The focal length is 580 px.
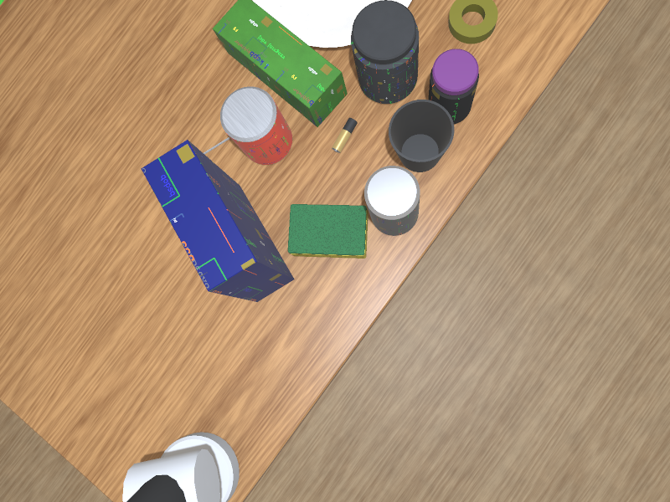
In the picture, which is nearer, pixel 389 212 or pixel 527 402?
pixel 389 212

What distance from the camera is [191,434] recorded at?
0.78 metres

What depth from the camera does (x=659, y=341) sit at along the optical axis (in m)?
1.60

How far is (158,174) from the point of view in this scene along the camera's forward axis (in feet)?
2.11

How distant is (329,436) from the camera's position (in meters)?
1.68

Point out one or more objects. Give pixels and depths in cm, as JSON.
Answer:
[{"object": "can", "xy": [393, 200], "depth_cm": 68.9}, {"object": "jar", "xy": [385, 51], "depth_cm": 70.3}]

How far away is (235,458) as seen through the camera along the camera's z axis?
783 millimetres

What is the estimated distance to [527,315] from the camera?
1656 millimetres

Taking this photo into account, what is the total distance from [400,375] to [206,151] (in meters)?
1.03

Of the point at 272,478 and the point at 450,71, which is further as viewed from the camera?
the point at 272,478

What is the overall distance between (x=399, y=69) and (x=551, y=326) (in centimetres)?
114.5

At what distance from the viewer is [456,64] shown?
0.71m

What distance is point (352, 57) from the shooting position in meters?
0.85

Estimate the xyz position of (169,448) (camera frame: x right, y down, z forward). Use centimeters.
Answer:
(-21.8, 26.0, 77.0)

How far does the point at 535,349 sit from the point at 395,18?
46.91 inches

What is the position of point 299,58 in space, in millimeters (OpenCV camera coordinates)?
(-48, -258, 782)

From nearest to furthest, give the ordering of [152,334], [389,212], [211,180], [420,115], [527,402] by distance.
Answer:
1. [211,180]
2. [389,212]
3. [420,115]
4. [152,334]
5. [527,402]

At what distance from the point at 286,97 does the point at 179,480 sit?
20.25 inches
